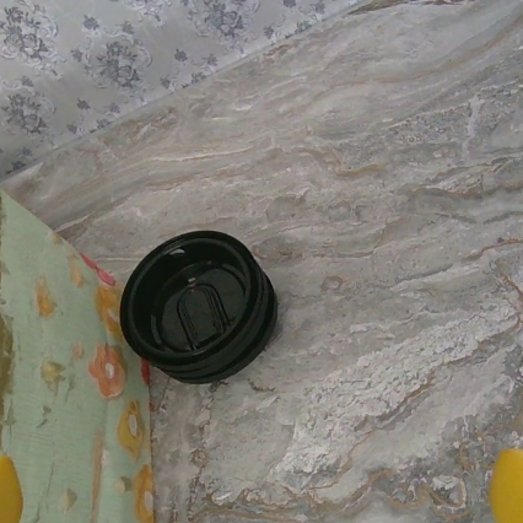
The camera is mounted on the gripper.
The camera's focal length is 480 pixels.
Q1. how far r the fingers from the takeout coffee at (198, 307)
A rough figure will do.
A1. That's about 21 centimetres.

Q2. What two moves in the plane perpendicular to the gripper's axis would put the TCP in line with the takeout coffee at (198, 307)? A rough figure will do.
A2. Shift 3 centimetres to the left and 6 centimetres down.

